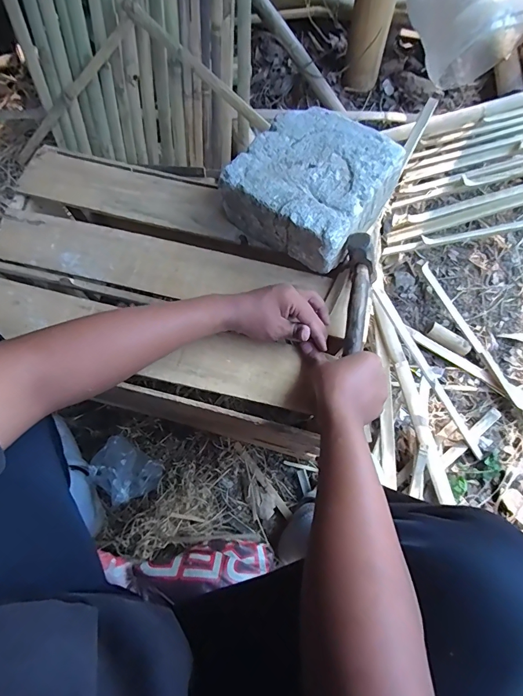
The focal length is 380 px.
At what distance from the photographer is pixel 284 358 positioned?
1.754 feet

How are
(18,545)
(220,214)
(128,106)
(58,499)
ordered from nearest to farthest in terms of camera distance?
(18,545) → (58,499) → (220,214) → (128,106)

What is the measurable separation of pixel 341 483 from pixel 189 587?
33.4cm

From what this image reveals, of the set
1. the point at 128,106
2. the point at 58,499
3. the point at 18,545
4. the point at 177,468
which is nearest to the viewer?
the point at 18,545

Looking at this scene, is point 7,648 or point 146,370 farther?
point 146,370

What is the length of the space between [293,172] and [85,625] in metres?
0.54

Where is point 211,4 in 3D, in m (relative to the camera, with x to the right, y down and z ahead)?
(-0.097, -0.661, 0.728)

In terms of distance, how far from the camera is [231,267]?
1.869 feet

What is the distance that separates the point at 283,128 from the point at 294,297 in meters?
0.26

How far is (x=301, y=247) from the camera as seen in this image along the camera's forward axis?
0.53 m

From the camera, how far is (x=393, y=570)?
0.918 feet

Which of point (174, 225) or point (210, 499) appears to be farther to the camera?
point (210, 499)

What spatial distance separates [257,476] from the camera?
31.74 inches

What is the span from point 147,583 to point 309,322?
0.43m

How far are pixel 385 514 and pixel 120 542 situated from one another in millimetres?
554

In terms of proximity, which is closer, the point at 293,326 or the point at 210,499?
the point at 293,326

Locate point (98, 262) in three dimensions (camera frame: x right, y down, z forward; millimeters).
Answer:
(-249, -132, 579)

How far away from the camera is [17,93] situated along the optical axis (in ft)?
3.29

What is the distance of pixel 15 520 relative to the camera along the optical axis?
43.5 cm

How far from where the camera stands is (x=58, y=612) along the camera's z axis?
0.28 meters

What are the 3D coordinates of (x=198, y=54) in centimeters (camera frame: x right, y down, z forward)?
(-13.2, -61.6, 79.2)

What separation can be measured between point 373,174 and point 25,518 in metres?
0.61

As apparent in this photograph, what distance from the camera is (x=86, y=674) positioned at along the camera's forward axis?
0.787 feet
